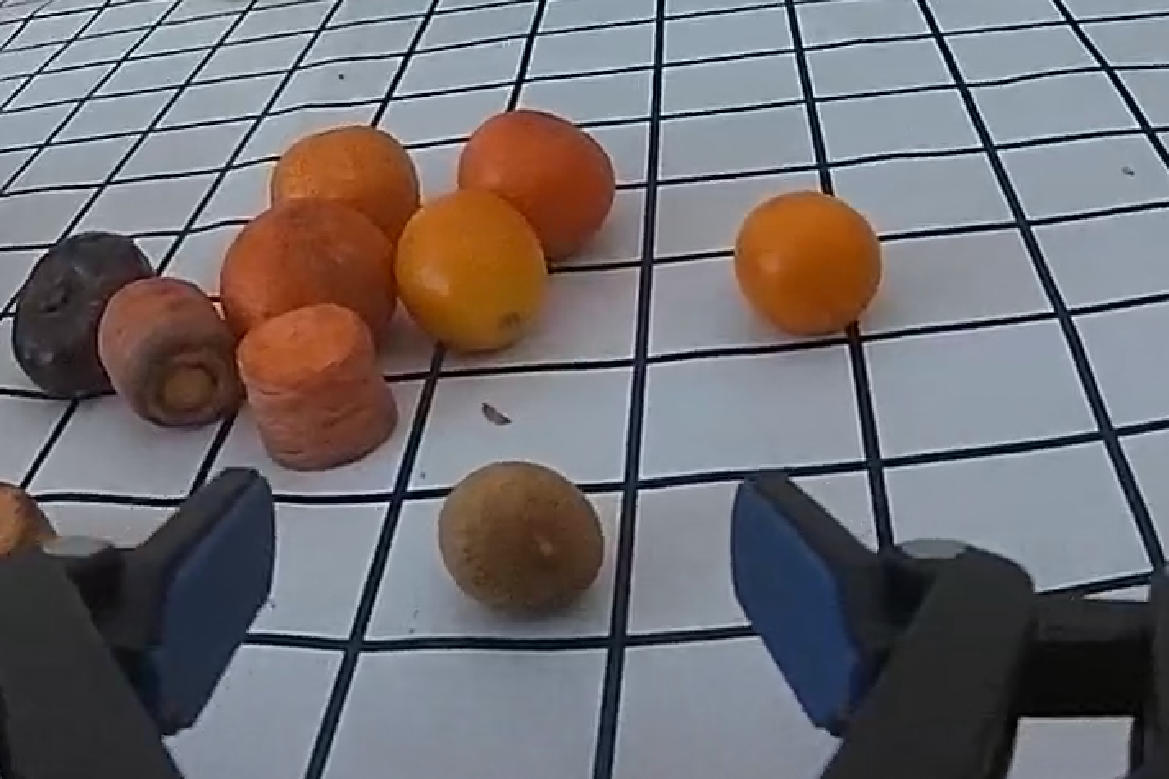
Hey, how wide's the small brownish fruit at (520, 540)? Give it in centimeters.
2.8 centimeters
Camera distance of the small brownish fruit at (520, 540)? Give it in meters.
0.197 meters
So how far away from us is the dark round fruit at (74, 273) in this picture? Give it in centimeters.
29.1 centimeters
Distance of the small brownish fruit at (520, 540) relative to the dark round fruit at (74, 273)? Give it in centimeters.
14.9 centimeters
